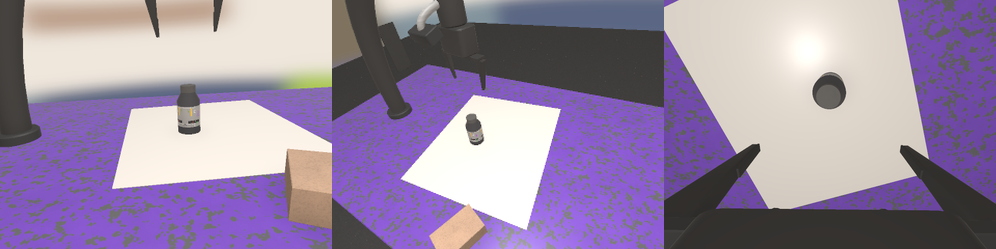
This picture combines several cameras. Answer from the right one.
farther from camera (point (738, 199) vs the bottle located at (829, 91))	point (738, 199)
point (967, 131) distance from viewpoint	13 inches
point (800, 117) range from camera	13 inches
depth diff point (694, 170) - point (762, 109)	2 inches
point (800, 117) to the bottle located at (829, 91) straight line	5 inches
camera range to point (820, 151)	14 inches
